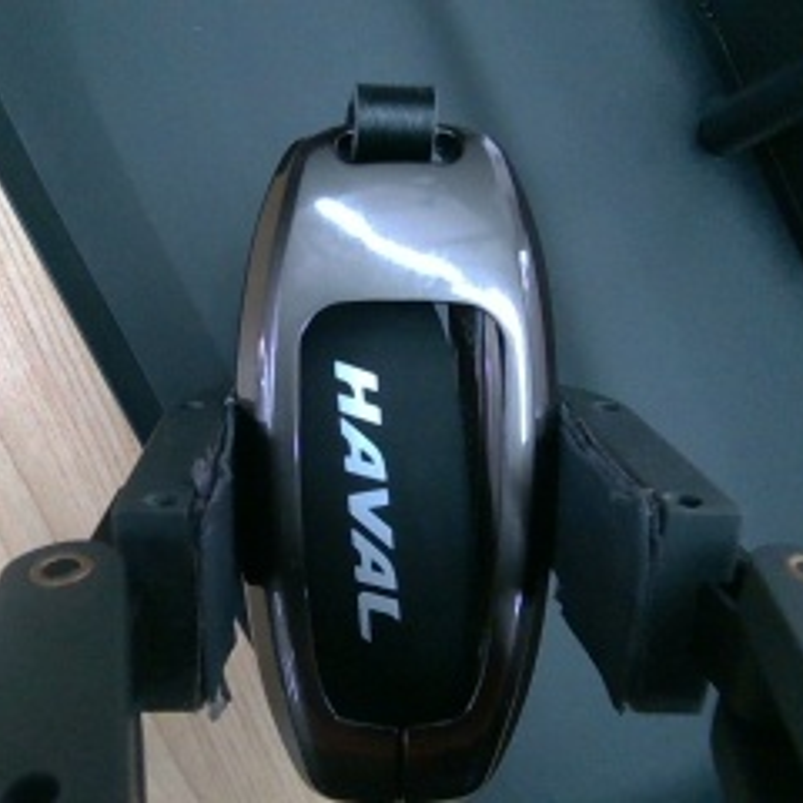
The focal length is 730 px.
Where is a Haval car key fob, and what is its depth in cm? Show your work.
Location: (393, 342)
Endpoints: (245, 443), (543, 443)
Apparent size = 543 - 245 = 298 px
Real size: about 3.3 cm
Depth = focal length * real size / apparent size = 730 * 3.3 / 298 = 8.1 cm
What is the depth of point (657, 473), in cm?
7.3
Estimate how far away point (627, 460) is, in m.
0.076
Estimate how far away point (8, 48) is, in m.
0.156
